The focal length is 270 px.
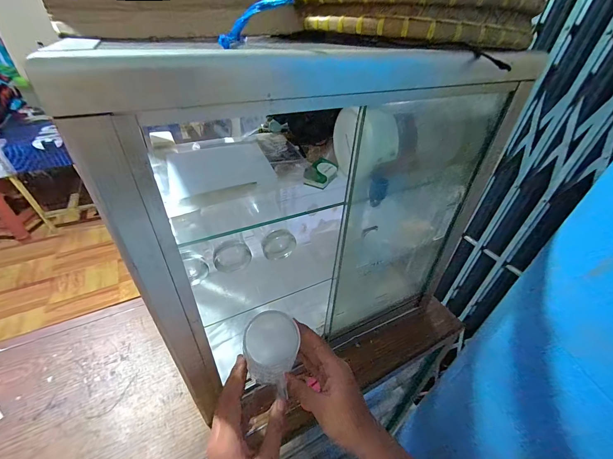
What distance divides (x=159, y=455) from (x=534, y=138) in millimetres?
1033

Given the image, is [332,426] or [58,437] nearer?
[332,426]

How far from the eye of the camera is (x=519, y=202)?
771 millimetres

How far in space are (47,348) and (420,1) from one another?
798mm

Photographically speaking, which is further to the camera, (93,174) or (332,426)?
(332,426)

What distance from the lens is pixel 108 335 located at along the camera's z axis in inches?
21.47

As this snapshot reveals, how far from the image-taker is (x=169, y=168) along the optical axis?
359 mm

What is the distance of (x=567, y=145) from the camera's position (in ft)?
2.113

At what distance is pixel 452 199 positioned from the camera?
423mm

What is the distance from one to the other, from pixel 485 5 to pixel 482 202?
74.1 centimetres

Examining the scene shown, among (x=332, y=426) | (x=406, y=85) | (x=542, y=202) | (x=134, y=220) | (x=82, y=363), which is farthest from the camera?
(x=542, y=202)

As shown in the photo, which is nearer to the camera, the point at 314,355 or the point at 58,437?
the point at 314,355

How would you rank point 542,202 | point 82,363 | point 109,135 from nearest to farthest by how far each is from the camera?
point 109,135 < point 82,363 < point 542,202

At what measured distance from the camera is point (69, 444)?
1.345 ft

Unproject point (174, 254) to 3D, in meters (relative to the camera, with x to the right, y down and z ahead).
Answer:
(-0.116, 0.022, 0.238)

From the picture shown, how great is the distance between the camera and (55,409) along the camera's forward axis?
0.445 meters

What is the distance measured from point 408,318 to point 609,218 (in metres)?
0.404

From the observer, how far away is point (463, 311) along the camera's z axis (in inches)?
40.01

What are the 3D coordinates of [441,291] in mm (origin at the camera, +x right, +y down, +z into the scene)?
(525, 241, 1055)

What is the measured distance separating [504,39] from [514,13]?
0.074 ft

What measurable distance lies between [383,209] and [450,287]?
2.310 feet

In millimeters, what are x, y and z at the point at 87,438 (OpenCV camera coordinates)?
(-337, 322, 415)

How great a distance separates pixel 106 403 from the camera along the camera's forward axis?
453mm
